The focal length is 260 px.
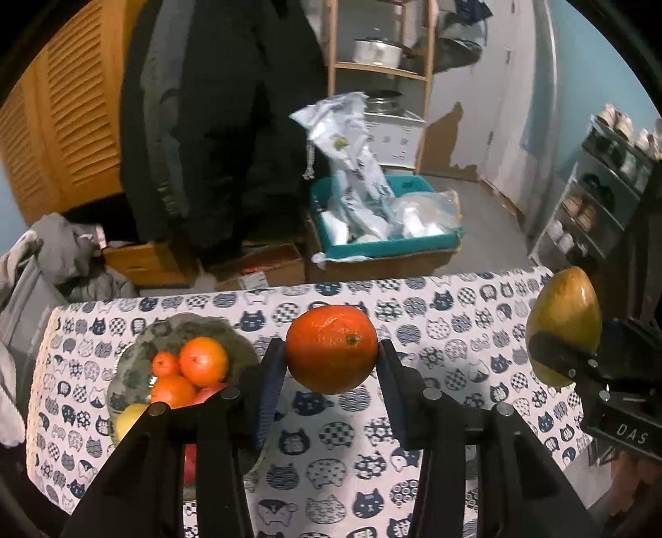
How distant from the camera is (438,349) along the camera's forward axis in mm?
350

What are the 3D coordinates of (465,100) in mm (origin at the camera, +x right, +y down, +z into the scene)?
(894, -1171, 1181)

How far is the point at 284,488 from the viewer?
20.7 centimetres

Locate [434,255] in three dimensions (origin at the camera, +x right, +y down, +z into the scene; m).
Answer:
(0.262, -0.059, 0.594)

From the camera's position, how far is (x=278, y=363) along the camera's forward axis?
9.8 centimetres

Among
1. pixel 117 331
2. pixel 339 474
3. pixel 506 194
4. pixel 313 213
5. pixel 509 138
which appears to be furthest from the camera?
pixel 506 194

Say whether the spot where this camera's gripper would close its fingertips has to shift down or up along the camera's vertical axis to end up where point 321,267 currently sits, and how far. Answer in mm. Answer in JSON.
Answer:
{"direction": "up", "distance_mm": 61}

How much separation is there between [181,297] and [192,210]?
0.695 ft

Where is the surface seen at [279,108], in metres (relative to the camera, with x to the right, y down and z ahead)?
(-0.103, -0.356, 0.437)

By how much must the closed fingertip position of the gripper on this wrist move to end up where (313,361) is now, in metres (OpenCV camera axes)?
(-0.007, 0.000, -0.028)

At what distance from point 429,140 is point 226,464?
1819mm

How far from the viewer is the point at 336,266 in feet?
1.783

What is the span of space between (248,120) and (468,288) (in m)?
0.524

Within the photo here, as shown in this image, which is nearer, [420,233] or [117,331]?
[117,331]

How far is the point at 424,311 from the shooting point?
0.383m

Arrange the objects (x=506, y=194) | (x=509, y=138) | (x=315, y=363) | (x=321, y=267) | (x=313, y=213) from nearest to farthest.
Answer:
(x=315, y=363) → (x=321, y=267) → (x=313, y=213) → (x=509, y=138) → (x=506, y=194)

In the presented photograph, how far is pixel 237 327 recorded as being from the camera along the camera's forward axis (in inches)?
13.74

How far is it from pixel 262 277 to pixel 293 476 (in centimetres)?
56.5

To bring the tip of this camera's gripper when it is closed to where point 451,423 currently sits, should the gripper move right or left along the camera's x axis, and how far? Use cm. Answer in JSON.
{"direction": "right", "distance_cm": 3.5}

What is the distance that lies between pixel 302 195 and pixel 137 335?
47.6 centimetres

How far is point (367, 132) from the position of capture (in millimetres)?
548

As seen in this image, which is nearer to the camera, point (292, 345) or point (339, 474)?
point (292, 345)

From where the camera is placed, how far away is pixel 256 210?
2.032 feet

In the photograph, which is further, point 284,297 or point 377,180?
point 377,180

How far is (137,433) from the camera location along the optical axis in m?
0.048

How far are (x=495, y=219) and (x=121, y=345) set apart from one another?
5.873ft

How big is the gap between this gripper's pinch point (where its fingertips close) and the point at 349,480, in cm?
20.2
